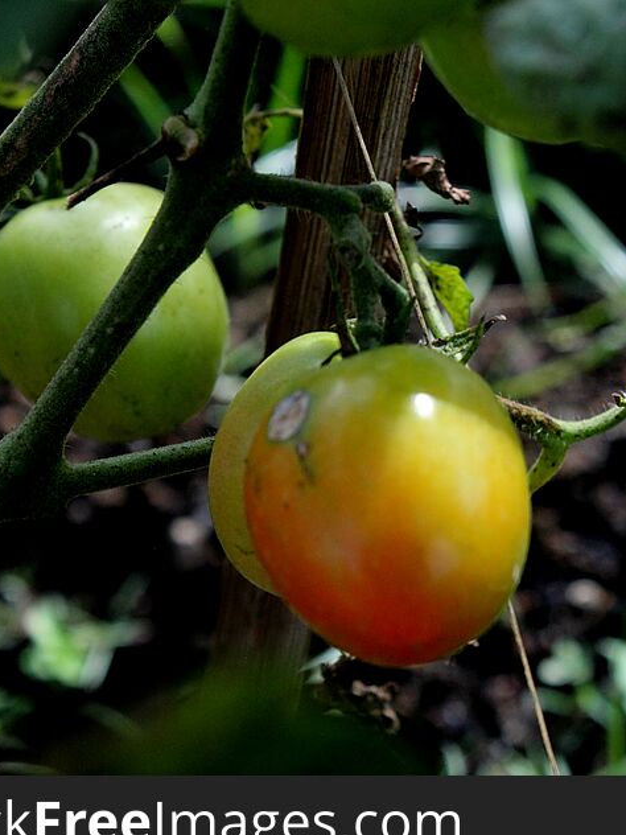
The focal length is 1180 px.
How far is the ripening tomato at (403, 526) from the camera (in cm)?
32.0
